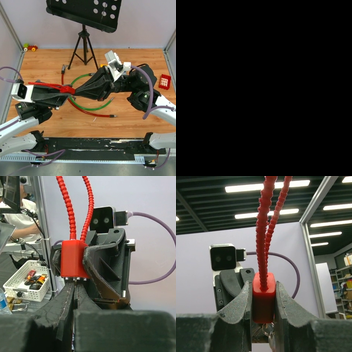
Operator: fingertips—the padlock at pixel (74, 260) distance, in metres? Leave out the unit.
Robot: 0.028
